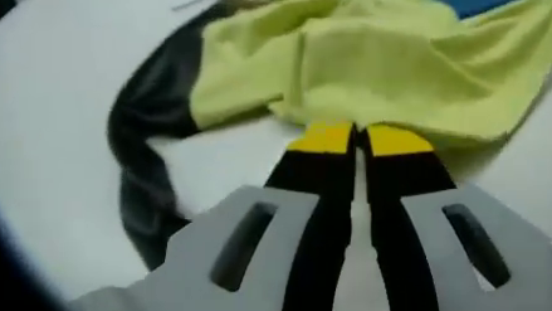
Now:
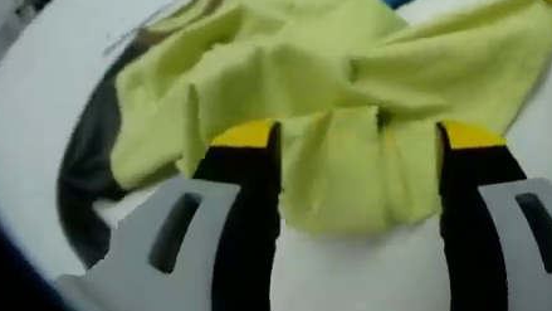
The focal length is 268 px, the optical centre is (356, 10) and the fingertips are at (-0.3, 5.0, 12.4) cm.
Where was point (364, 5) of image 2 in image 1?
[438, 12]
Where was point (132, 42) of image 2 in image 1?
[218, 2]
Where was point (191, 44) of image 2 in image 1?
[288, 14]
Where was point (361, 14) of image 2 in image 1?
[437, 18]
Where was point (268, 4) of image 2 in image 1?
out of view
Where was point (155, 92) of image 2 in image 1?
[245, 48]
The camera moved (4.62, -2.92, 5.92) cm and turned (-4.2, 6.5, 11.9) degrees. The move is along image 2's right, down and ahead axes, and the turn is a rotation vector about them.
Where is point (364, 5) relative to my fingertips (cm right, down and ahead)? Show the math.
Match in image 1: (438, 12)
Lens distortion: too large to triangulate
Depth ≈ 22.6 cm
Right of the camera = (x - centre x) · depth / focal length = (364 - 356) · 22.6 / 268 = 0.7 cm
Down from the camera = (y - centre y) · depth / focal length = (5 - 10) · 22.6 / 268 = -0.4 cm
Offset = (right, down, depth) - fingertips = (0.7, -0.4, 22.6) - (-0.3, 5.0, 12.4) = (1.0, -5.4, 10.2) cm
Between the fingers? no
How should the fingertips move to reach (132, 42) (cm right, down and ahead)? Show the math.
Match in image 1: (218, 2)
Lens distortion: too large to triangulate
Depth ≈ 22.3 cm
Right of the camera ≈ -25.4 cm
Down from the camera ≈ 3.6 cm
Offset = (right, down, depth) - fingertips = (-25.4, 3.6, 22.3) - (-0.3, 5.0, 12.4) = (-25.1, -1.4, 9.9) cm
Between the fingers? no
